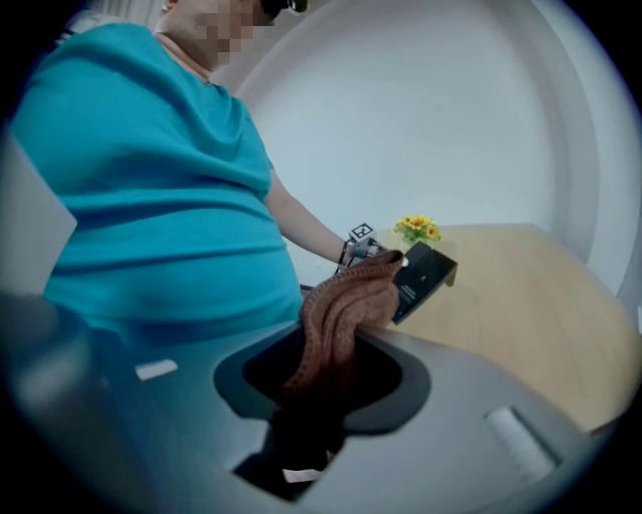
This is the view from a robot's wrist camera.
Q1. Find the depth of the point at (413,123). Tell me briefly.
A1. Around 63.4 centimetres.

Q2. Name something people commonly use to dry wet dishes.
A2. A tea towel

Q3. Which lies at a shorter distance from the camera: the point at (426,278) or the point at (293,119)? Tell me briefly.
A3. The point at (426,278), I think.

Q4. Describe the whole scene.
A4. A person in a bright turquoise short-sleeved top stands beside a light wooden table, with their face pixelated. Brown ribbed fabric hangs over a dark gripper in the foreground, near a black box-like object and a small bunch of yellow flowers. The wide-angle view shows a plain pale wall behind them.

Q5. does the point at (312,137) exceed 200 centimetres in distance from the camera
(yes/no)
A5. No.

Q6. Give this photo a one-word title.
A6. Handling

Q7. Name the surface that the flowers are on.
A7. A light wooden table

